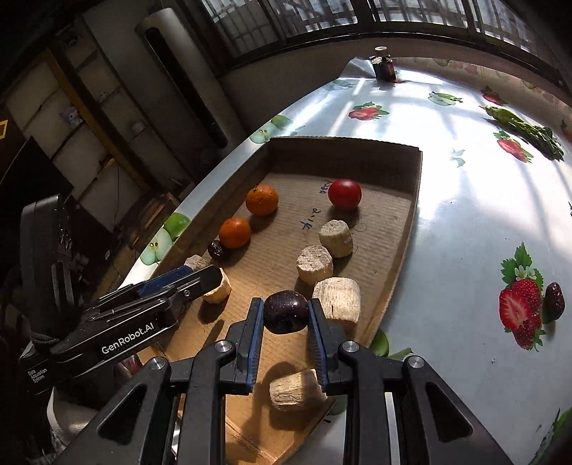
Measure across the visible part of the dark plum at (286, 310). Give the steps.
True span ≈ 2.4 cm
Edge pixels: (286, 290), (286, 333)
Apparent span = 333 − 290 = 43 px
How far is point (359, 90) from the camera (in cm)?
39.1
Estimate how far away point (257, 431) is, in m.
0.12
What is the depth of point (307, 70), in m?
1.07
